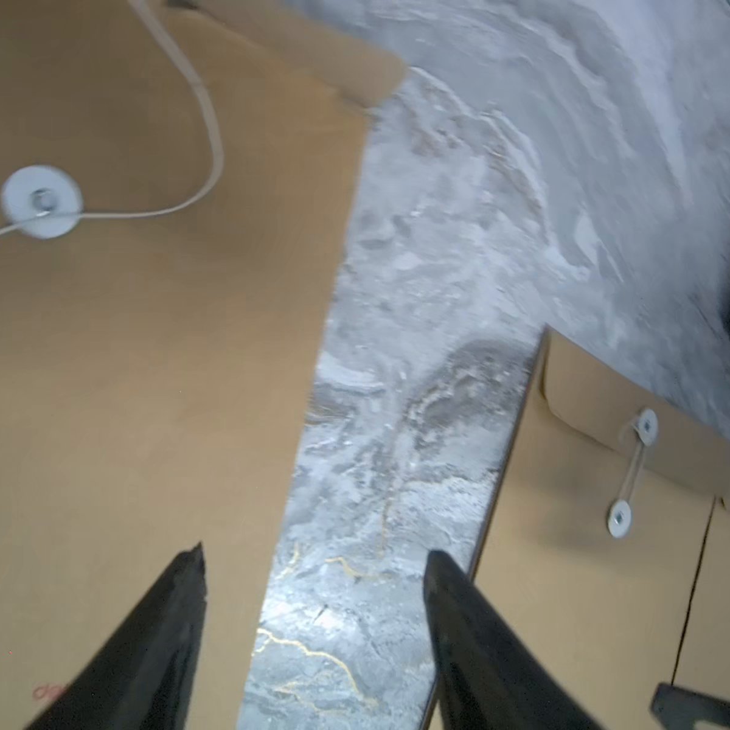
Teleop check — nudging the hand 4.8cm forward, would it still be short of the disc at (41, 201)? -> yes
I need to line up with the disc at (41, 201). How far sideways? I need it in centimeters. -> left 10.1
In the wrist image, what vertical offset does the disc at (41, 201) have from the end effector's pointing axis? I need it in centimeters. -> up 6.4
